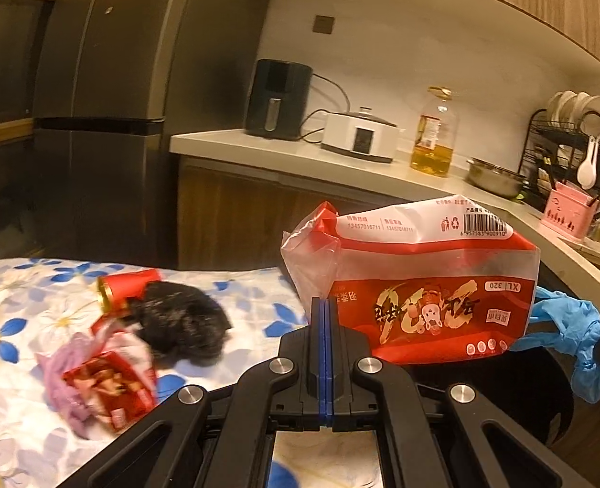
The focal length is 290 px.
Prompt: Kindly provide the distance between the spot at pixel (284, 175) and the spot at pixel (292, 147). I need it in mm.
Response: Approximately 147 millimetres

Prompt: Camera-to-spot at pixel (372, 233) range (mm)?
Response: Approximately 142 millimetres

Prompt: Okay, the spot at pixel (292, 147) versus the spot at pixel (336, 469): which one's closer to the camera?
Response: The spot at pixel (336, 469)

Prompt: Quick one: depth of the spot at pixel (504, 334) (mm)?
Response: Approximately 150 millimetres

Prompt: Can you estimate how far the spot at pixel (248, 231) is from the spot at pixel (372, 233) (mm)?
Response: Approximately 741 millimetres

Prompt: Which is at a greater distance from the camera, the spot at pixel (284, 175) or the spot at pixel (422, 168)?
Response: The spot at pixel (422, 168)

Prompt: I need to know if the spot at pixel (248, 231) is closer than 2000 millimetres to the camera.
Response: Yes

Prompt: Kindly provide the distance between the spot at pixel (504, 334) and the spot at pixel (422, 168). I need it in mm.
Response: Approximately 977 millimetres

